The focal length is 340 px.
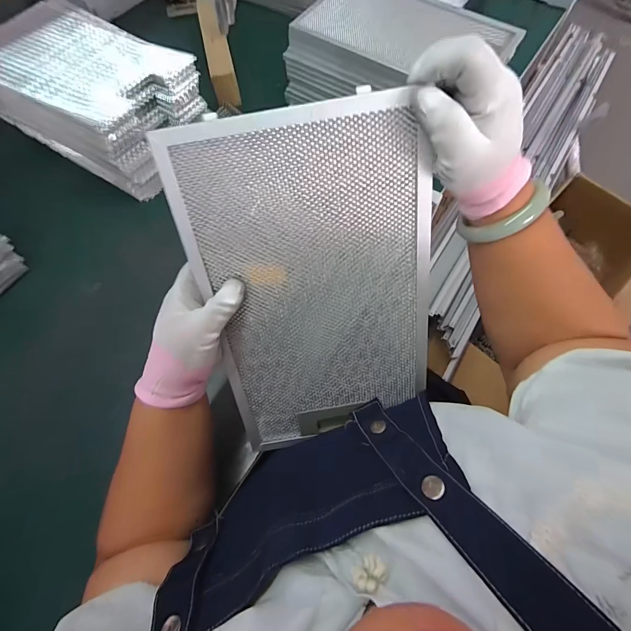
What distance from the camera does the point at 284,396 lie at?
1.203 ft

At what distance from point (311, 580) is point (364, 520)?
0.05 m

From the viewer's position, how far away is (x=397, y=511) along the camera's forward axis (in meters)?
0.22

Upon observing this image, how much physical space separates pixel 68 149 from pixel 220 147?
1.701ft

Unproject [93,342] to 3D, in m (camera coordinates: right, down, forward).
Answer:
(-0.383, 0.047, 0.583)

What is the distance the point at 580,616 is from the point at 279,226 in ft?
0.92

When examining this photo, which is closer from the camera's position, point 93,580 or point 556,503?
point 556,503

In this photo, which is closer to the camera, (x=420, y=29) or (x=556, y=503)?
(x=556, y=503)

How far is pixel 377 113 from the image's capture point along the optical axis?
24.3 cm

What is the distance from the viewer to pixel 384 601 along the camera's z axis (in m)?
0.17

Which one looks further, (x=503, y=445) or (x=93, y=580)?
(x=93, y=580)

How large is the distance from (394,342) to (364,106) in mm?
207

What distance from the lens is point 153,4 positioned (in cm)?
83.5

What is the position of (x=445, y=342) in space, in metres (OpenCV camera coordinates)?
(0.260, 0.055, 0.680)

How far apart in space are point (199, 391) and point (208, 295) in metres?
0.09

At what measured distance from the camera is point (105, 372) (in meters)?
0.60

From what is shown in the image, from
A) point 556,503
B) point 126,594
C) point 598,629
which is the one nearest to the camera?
point 598,629

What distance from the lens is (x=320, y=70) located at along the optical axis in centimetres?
62.7

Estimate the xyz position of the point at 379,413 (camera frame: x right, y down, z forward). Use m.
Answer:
(0.057, 0.088, 0.303)

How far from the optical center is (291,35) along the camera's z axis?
593mm

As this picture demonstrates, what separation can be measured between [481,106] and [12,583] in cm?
76.6

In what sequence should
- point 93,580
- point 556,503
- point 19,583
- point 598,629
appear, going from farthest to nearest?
point 19,583 > point 93,580 > point 556,503 > point 598,629

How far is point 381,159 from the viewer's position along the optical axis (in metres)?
0.26
